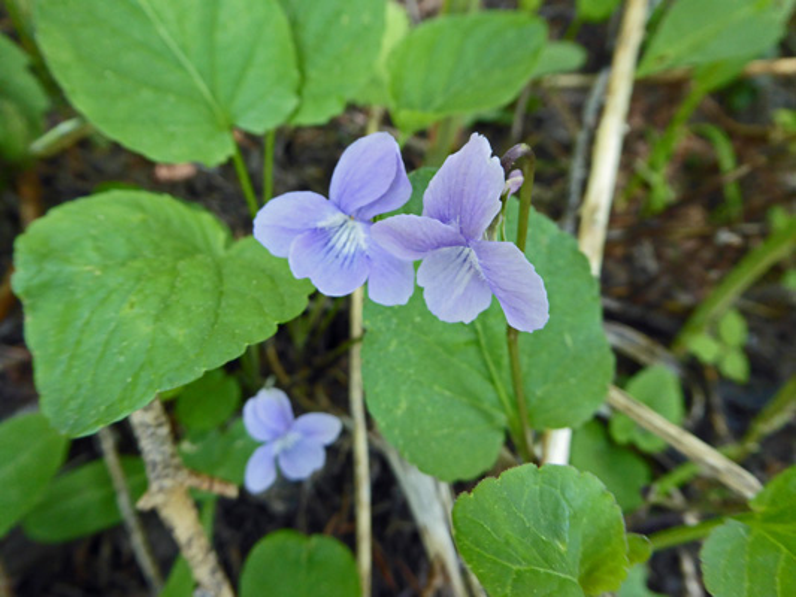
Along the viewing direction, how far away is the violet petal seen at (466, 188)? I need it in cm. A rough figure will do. 10 centimeters.
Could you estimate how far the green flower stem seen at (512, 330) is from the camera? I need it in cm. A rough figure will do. 12 centimeters.
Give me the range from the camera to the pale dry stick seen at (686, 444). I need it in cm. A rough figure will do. 16 centimeters.
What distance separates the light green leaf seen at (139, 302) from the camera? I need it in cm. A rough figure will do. 13 centimeters.
